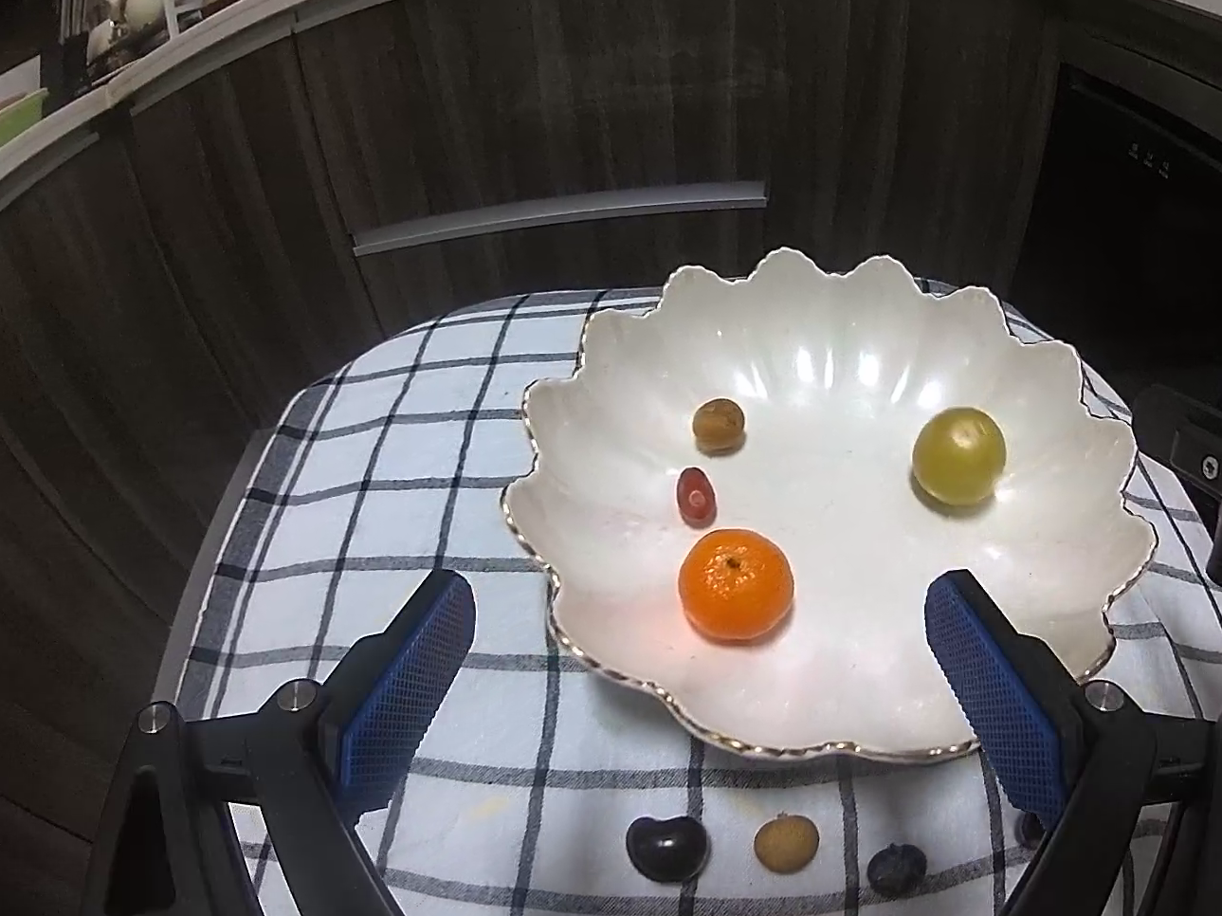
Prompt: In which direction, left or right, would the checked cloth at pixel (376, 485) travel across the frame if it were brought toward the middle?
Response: right

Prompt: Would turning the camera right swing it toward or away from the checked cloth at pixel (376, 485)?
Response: away from

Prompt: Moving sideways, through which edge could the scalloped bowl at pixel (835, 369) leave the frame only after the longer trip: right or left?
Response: left

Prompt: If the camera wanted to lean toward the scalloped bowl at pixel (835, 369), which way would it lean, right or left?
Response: right

